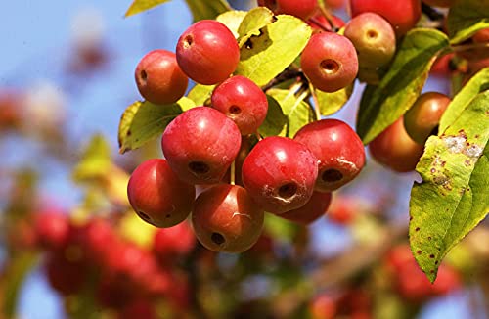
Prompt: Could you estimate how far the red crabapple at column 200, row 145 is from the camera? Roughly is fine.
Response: 0.28 m

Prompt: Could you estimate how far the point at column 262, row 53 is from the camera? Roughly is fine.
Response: 0.30 m

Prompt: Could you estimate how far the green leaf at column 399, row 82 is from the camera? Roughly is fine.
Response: 0.33 m

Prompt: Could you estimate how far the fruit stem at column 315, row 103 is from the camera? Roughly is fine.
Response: 0.32 m

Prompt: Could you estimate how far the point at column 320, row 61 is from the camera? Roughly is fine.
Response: 0.29 m

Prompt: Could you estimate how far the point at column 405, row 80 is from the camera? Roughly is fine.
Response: 0.33 m

